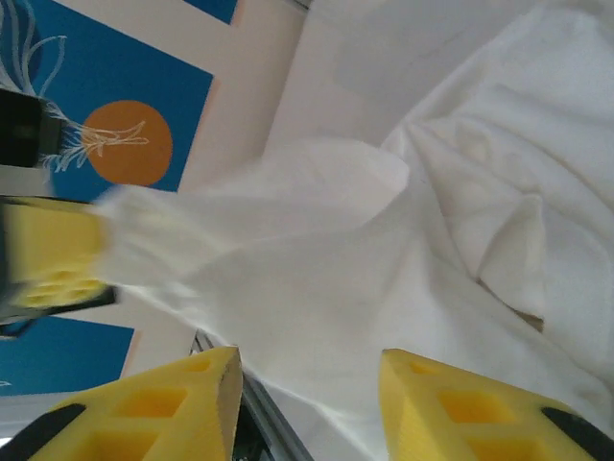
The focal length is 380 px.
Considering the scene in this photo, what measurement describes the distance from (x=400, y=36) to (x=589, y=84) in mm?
262

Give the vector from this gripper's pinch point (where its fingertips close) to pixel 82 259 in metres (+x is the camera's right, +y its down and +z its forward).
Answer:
(-0.100, -0.021, 0.073)

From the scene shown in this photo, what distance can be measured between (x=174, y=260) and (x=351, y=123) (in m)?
0.350

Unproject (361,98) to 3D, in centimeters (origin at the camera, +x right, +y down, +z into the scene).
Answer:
(6.9, -16.3, 46.4)

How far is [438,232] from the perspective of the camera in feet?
0.755

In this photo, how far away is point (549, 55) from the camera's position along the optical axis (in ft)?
0.769

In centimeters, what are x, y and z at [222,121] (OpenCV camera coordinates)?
(-17.0, -22.4, 77.2)

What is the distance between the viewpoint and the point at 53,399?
693 mm

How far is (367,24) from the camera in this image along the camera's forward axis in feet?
1.658

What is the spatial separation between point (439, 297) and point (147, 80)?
70.4 cm

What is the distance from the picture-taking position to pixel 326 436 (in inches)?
13.57

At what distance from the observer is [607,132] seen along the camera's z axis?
0.181m

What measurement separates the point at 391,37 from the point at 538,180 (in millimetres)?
319

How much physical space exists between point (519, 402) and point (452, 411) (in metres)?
0.012

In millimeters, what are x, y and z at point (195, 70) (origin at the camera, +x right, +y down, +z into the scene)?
(-217, -316, 741)

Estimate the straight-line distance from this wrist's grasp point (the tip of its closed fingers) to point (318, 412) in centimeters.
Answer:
30.9

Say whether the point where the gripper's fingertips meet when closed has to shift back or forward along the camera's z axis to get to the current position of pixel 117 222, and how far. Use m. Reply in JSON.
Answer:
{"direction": "forward", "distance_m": 0.078}

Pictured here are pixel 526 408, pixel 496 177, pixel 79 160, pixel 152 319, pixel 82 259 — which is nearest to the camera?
pixel 526 408

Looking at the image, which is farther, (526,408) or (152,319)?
(152,319)

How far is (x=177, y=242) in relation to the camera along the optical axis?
178 millimetres

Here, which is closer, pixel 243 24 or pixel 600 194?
pixel 600 194

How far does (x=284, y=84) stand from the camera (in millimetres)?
818

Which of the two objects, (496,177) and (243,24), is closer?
(496,177)

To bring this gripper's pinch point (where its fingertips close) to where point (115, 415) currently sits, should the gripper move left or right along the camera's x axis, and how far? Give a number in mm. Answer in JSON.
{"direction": "left", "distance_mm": 33}

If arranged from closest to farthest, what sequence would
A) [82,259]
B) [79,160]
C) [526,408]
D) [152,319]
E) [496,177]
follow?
[526,408] → [82,259] → [496,177] → [79,160] → [152,319]

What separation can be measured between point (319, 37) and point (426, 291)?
0.584m

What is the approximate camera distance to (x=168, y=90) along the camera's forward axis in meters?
0.724
